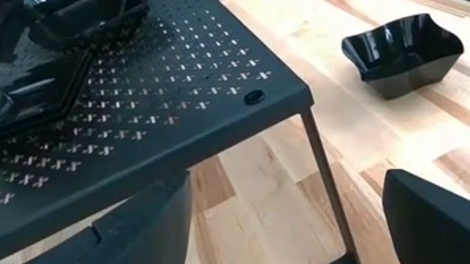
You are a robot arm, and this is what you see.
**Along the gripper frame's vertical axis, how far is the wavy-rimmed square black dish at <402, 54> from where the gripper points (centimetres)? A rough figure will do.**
down by 3

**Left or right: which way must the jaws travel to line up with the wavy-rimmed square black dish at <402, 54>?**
right

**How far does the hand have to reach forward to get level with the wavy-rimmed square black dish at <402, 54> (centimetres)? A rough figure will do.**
29

